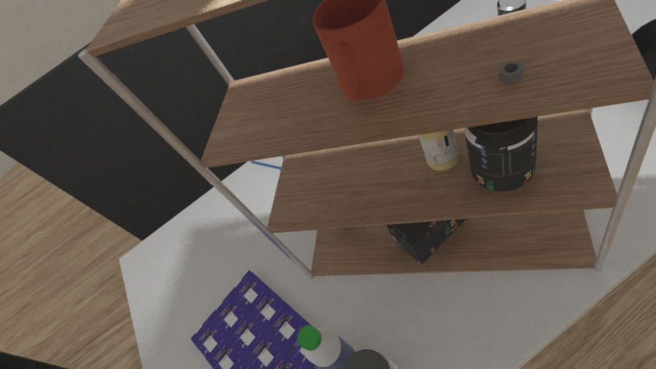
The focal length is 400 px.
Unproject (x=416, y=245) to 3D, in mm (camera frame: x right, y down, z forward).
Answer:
(142, 97, 637)

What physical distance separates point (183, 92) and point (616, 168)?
0.94m

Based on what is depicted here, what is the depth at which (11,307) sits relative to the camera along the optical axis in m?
2.04

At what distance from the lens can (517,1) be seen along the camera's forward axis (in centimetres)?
78.1

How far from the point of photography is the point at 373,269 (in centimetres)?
71.4

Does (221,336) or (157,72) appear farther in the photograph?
(157,72)

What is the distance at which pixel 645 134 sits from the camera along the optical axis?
1.168ft

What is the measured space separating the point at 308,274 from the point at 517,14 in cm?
52.8

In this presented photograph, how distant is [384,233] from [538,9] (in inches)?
17.30

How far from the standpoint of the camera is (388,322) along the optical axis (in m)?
0.66

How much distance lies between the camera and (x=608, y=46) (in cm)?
36.9

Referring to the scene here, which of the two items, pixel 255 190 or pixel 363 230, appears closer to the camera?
pixel 363 230

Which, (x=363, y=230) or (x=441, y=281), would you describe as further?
(x=363, y=230)

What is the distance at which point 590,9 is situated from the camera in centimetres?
40.2

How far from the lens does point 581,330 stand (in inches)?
42.78

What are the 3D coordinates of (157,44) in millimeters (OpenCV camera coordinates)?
(-393, -323, 919)

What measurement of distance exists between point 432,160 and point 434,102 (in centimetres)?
16.1
